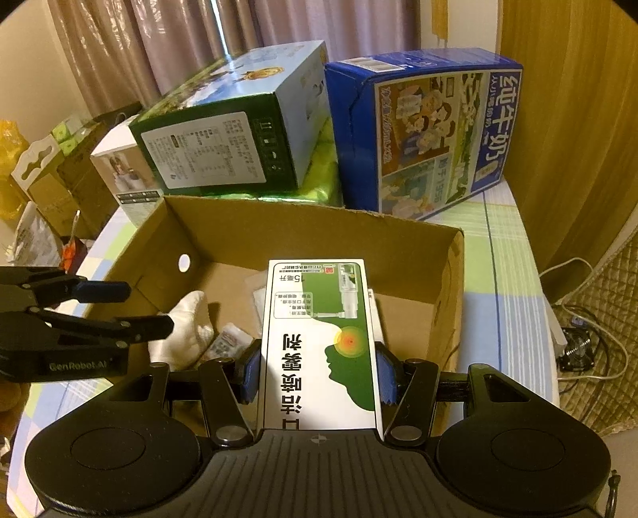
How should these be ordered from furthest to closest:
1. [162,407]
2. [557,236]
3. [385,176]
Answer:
[557,236], [385,176], [162,407]

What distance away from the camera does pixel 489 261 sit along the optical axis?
357 millimetres

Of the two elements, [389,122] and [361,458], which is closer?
[361,458]

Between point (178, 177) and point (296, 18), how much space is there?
1024 mm

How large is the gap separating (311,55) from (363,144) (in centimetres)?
16.5

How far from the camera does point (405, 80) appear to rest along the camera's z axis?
0.769 ft

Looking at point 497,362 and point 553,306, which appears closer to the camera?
point 497,362

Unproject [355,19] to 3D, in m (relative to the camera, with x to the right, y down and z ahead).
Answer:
(0.140, -0.972, 0.816)

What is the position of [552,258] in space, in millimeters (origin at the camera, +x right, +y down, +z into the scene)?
(633, -44, 623)

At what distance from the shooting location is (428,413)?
0.063m

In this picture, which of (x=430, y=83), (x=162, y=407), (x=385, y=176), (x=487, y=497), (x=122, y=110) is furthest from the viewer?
(x=122, y=110)

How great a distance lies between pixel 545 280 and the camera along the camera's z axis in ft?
2.102

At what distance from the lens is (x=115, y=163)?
1.183 feet

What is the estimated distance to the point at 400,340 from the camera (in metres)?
0.317

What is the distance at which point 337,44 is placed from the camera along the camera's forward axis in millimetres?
920

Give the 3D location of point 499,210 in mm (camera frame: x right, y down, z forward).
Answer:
(290, -102, 407)

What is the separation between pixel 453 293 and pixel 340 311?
5.06 inches

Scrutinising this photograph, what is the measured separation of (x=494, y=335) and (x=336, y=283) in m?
0.269

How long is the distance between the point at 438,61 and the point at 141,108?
150.8 centimetres

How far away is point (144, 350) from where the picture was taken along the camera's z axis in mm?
307

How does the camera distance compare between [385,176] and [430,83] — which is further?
[385,176]

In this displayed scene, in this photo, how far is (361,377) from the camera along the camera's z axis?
0.101m
